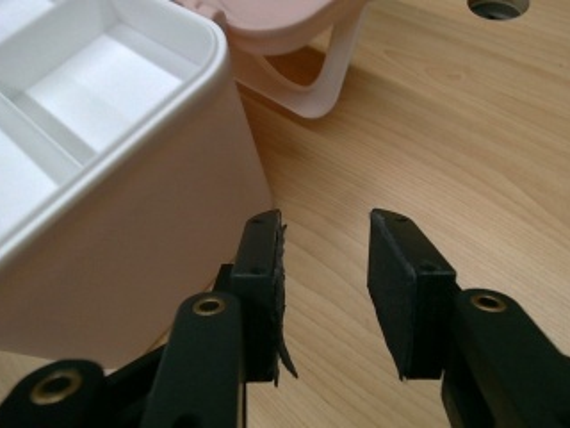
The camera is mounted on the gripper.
**Depth of the surface at (168,182) from the viewer in cm?**
approximately 16.5 cm

**Depth of the surface at (164,115) from the viewer in cm?**
approximately 14.2 cm

**Depth of the surface at (27,329) from the viewer in cm?**
approximately 15.3 cm

**Depth of the surface at (29,161) from the viewer in cm?**
approximately 17.7 cm

